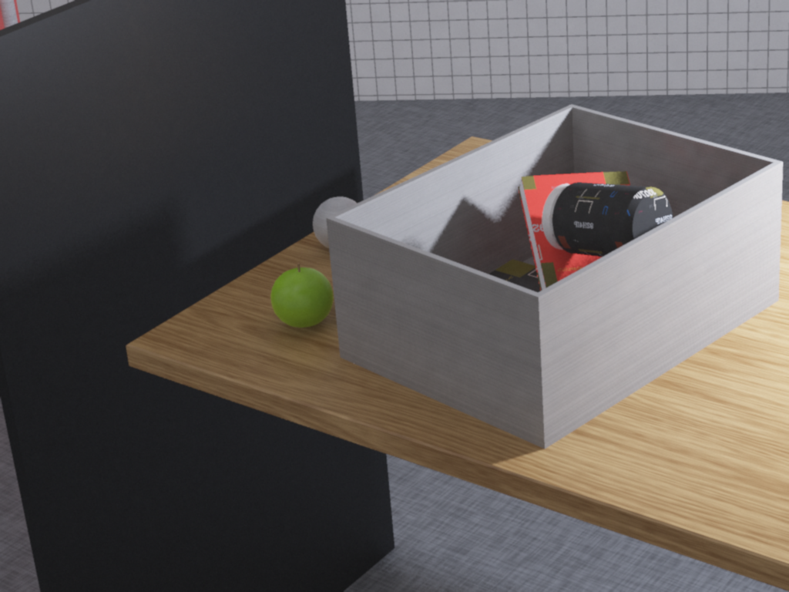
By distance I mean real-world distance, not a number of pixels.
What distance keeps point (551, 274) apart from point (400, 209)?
0.181 meters

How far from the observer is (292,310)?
1966 mm

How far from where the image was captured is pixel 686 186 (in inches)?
78.83

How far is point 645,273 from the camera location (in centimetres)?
177.2

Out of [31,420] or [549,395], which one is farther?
[31,420]

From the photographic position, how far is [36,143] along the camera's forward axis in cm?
211.3

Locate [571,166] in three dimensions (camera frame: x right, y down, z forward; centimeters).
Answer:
(21.4, -15.7, 211.8)

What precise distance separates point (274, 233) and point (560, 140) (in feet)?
1.895

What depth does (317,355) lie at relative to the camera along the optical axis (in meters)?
1.940

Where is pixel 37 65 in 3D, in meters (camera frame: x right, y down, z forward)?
(-0.426, -0.275, 2.086)

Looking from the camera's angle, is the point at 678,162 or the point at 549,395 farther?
the point at 678,162

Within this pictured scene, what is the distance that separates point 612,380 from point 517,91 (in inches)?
121.70

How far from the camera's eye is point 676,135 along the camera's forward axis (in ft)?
6.515

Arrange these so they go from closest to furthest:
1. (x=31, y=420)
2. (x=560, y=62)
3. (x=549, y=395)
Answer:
(x=549, y=395) < (x=31, y=420) < (x=560, y=62)

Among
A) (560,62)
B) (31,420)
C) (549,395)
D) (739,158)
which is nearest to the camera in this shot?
(549,395)

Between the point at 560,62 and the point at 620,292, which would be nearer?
the point at 620,292

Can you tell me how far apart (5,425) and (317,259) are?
1472 millimetres

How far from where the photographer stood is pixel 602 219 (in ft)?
6.006

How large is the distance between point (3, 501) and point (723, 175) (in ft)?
5.649

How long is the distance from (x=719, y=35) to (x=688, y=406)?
9.945ft

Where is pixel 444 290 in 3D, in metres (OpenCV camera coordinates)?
(0.051, -0.005, 1.757)

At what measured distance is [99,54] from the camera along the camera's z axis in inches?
85.20

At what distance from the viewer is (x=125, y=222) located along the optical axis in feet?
7.437
